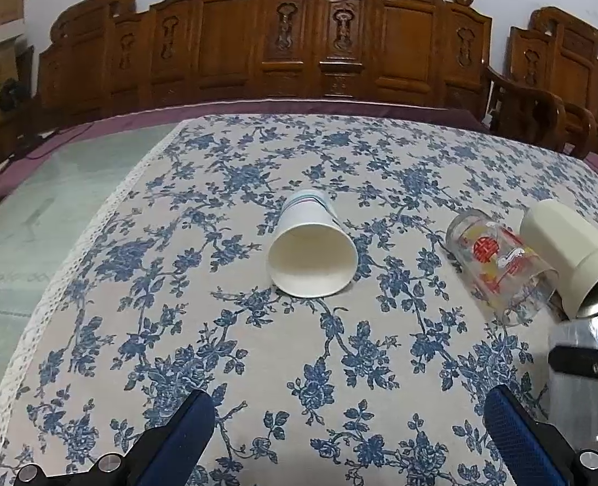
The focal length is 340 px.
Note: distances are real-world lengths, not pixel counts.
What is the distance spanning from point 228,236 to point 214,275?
0.058 metres

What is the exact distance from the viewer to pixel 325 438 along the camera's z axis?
0.598ft

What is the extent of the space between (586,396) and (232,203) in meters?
0.391

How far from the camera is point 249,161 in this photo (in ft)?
1.605

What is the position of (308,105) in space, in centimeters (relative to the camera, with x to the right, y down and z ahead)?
(1.8, -48.7, 112.2)

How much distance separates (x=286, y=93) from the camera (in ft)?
4.070

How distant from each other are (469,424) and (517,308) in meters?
0.134

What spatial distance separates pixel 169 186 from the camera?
0.440 m

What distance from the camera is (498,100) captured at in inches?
39.80

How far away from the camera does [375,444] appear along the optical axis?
0.177 meters

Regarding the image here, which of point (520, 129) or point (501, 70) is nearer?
point (520, 129)

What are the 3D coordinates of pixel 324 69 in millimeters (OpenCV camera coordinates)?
(74, -680, 1192)

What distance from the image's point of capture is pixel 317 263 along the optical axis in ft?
0.868

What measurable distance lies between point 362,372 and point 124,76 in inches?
61.55

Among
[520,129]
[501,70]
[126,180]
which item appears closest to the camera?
[126,180]

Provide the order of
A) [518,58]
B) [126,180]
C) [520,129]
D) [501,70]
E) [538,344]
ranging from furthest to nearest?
[501,70] → [518,58] → [520,129] → [126,180] → [538,344]

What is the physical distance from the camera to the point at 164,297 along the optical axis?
28.0 cm

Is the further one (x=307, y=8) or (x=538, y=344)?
(x=307, y=8)

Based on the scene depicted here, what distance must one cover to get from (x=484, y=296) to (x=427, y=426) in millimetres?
131

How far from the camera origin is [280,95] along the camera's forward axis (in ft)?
4.090

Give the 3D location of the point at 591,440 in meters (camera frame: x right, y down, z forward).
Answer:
(0.166, 0.108, 0.112)

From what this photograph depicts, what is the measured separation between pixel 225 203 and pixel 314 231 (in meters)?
0.184

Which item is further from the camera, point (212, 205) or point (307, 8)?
point (307, 8)
